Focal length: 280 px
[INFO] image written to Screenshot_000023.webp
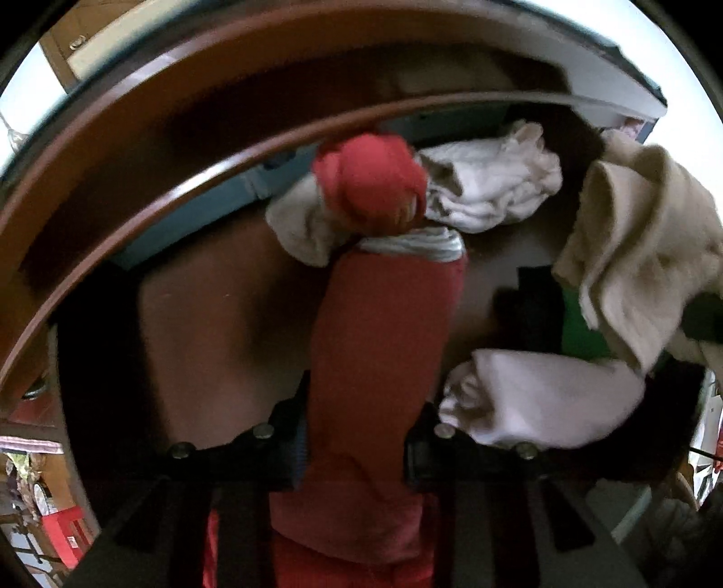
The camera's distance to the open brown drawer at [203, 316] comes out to 17 cm.
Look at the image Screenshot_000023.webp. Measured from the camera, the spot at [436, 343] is 11 cm away.
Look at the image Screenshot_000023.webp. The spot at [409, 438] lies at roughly 8 cm from the camera.
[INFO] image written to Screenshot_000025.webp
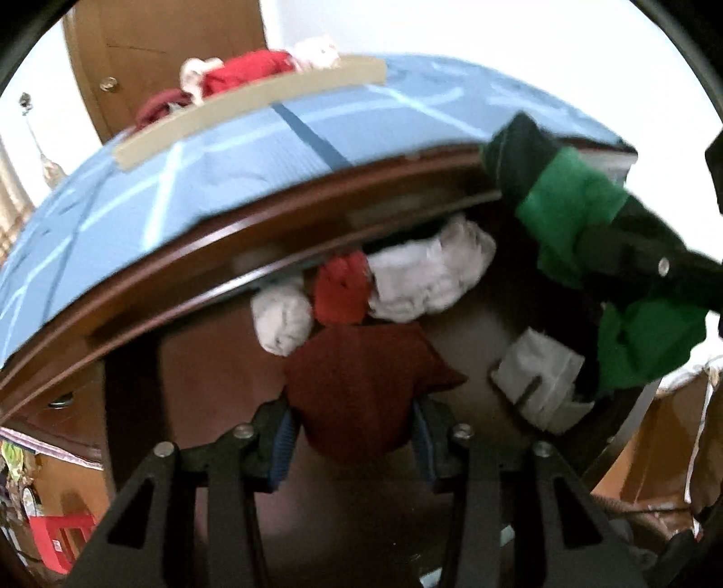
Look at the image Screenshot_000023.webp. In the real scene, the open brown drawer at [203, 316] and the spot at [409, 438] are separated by 15 cm, point to point.
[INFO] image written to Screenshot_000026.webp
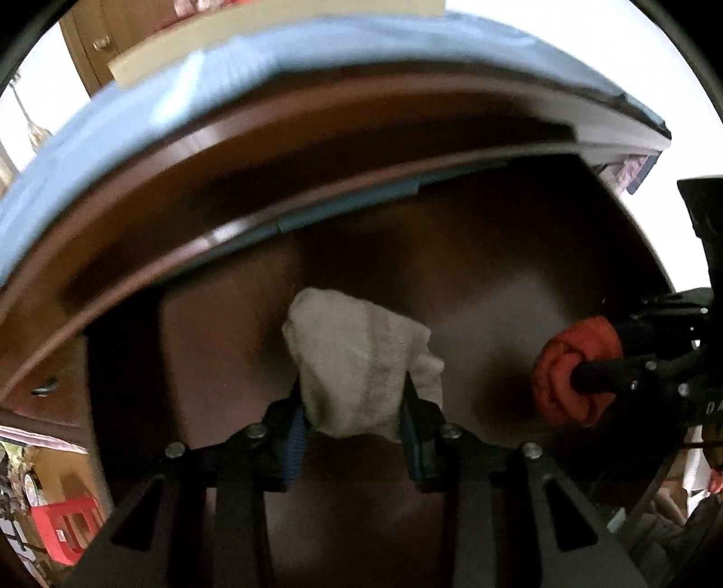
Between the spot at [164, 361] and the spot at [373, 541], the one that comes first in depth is the spot at [373, 541].
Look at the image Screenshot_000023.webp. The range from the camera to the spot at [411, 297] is 11 cm.
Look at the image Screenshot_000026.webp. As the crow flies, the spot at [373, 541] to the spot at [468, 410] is 10 cm.
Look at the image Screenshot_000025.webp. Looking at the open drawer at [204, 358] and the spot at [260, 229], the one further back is the open drawer at [204, 358].
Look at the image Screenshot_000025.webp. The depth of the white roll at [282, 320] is 21 cm.
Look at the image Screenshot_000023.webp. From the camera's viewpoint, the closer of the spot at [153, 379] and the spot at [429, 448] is the spot at [429, 448].
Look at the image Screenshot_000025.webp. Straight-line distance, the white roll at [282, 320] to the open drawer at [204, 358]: 10 cm.
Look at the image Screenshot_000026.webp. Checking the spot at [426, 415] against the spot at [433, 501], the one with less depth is the spot at [426, 415].
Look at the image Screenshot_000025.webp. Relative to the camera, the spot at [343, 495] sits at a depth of 17 cm.
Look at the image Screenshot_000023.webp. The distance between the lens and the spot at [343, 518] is 8 cm.
